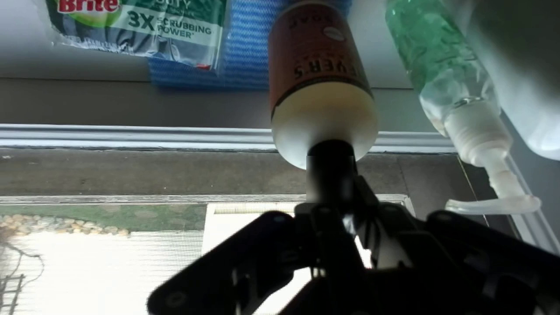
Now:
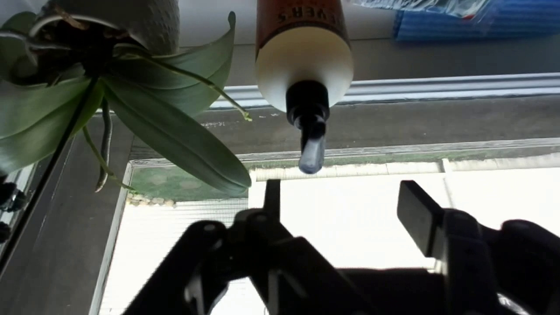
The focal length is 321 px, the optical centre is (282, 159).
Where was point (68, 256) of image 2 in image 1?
out of view
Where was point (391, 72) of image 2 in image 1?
[139, 119]
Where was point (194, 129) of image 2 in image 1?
out of view
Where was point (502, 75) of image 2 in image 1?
[256, 129]
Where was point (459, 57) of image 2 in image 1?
[220, 107]
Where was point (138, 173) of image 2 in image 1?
out of view
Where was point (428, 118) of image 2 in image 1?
[226, 167]
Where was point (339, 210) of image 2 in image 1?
[128, 263]
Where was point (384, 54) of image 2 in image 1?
[142, 98]
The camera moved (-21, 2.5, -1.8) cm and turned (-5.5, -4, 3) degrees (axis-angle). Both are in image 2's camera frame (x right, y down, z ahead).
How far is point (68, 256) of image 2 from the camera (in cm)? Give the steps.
In image 1: out of view, so can't triangulate
Depth by eye ≈ 32.1 cm
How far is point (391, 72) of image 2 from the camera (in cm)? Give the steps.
In image 1: (139, 119)
Lens distortion: small
Without the rotation = (139, 119) rotated by (5.5, 4, -3) degrees = (160, 96)
Parallax in x = 160 − 391 = -231 px
Pixels from centre = 160 − 282 = -122 px
Depth = (focal length × move right − pixels from centre × move ahead) ÷ parallax = (321 × (-21) − (-122) × (-1.8)) ÷ (-231) = (-6741 − 219.6) ÷ (-231) = -6960.6 ÷ (-231) = 30.1 cm
